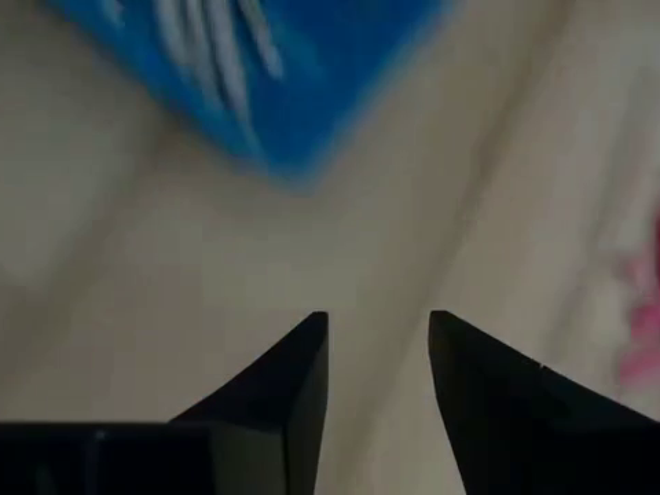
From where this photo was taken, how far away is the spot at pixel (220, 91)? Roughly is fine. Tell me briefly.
From the viewpoint of this photo, the spot at pixel (220, 91) is 7 inches away.
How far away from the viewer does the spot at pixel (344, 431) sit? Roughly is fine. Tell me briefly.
The camera is separated from the spot at pixel (344, 431) by 7 inches.
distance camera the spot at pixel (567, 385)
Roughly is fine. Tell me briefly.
The estimated depth of the spot at pixel (567, 385) from the camera is 3 inches.
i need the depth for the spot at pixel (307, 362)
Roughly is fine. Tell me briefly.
The spot at pixel (307, 362) lies at roughly 3 inches from the camera.
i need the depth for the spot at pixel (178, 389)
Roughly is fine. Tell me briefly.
The range from the camera to the spot at pixel (178, 389) is 6 inches.
